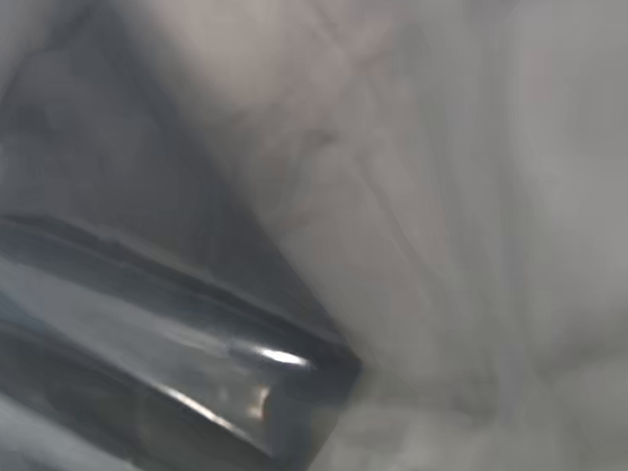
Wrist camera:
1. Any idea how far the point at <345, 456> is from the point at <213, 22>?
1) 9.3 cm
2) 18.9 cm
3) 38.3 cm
1)
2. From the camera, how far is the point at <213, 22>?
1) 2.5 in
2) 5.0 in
2)
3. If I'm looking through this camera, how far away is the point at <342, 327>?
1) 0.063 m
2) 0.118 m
2)
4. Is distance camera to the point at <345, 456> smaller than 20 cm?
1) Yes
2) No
1)
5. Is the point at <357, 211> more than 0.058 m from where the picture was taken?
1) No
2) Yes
2)
